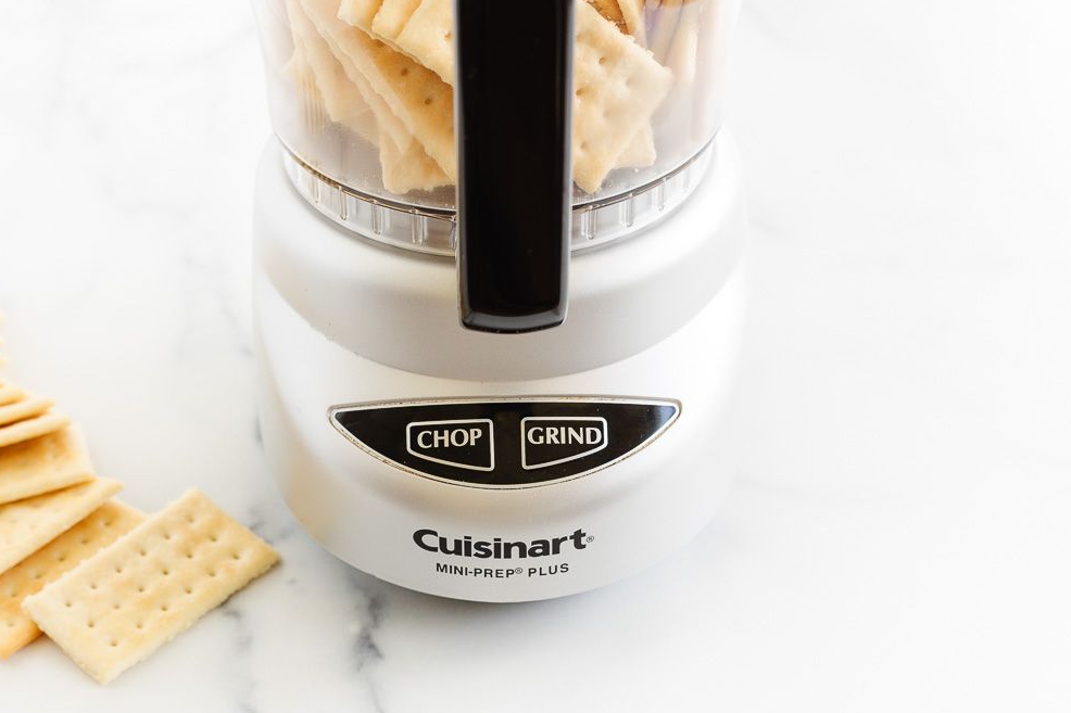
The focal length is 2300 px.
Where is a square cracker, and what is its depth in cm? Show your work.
Location: (148, 584)
Edge pixels: (53, 639), (247, 530)
Span in pixels = sqrt((247 - 53)^2 + (639 - 530)^2) = 223 px
Real span ≈ 5.8 cm
Depth = focal length * real span / span in pixels = 2300 * 5.8 / 223 = 59.8 cm
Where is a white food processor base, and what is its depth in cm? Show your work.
Location: (456, 465)
Edge pixels: (261, 402), (730, 394)
Span in pixels = sqrt((730 - 261)^2 + (402 - 394)^2) = 469 px
Real span ≈ 11.7 cm
Depth = focal length * real span / span in pixels = 2300 * 11.7 / 469 = 57.4 cm
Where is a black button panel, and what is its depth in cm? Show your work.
Location: (505, 435)
Edge pixels: (343, 433), (671, 422)
Span in pixels = sqrt((671 - 343)^2 + (433 - 422)^2) = 328 px
Real span ≈ 8.1 cm
Depth = focal length * real span / span in pixels = 2300 * 8.1 / 328 = 56.8 cm
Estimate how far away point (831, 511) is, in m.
0.625
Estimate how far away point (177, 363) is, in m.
0.692
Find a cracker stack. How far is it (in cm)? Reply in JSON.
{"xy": [5, 496], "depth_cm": 62.3}
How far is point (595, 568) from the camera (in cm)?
57.7
